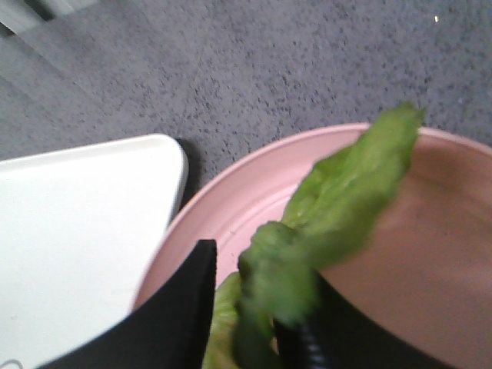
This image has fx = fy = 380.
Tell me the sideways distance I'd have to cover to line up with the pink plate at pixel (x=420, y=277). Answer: 0.074 metres right
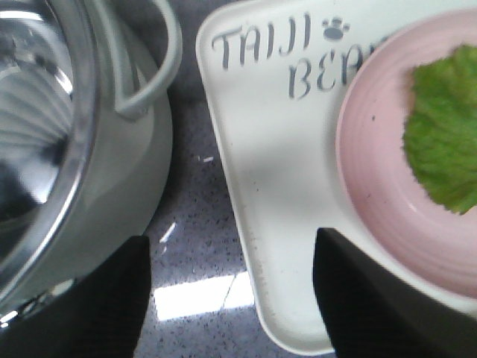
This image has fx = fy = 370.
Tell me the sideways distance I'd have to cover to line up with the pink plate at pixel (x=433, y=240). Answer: 0.145 metres right
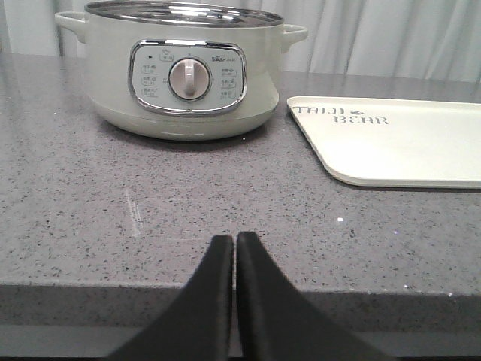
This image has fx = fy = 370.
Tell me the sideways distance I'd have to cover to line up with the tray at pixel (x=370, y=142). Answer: 0.176 metres right
